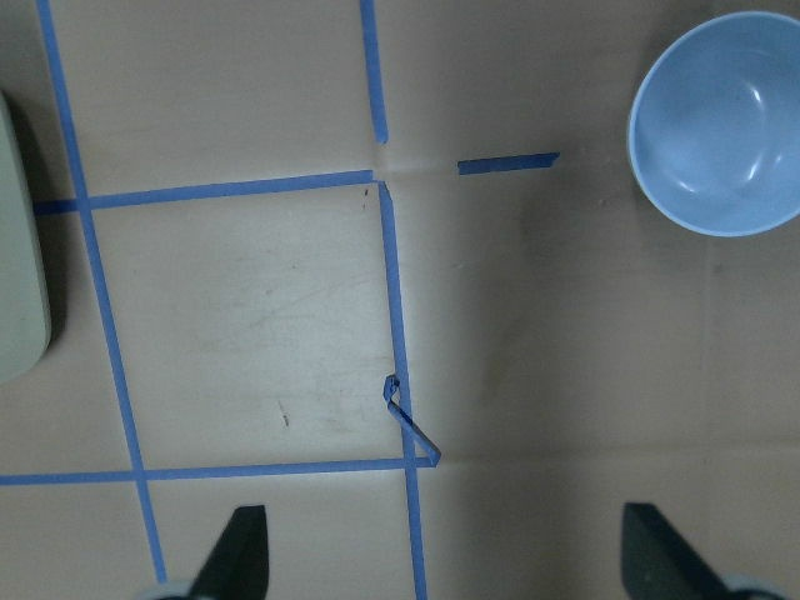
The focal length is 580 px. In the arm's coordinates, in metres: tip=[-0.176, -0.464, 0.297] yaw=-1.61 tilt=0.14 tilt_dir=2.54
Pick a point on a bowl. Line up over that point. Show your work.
Bowl: at (715, 113)
Spot straight below the gripper: (447, 290)
Error right in the image ≈ 0.185 m
Error up in the image ≈ 0.128 m
Image right, in the arm's axes = (cos(yaw), sin(yaw)) = (cos(-1.61), sin(-1.61)) = (-0.039, -0.999)
Image up, in the arm's axes = (-sin(yaw), cos(yaw)) = (0.999, -0.039)
Move = error right * image right + error up * image up = 0.185 * (-0.039, -0.999) + 0.128 * (0.999, -0.039) = (0.121, -0.190) m
New position = tip + move = (-0.176, -0.464) + (0.121, -0.190) = (-0.055, -0.654) m
Length of the move = sqrt(0.121^2 + (-0.190)^2) = 0.225 m
Lined up before moving (within 0.02 m)? 0.225 >= 0.02, so no
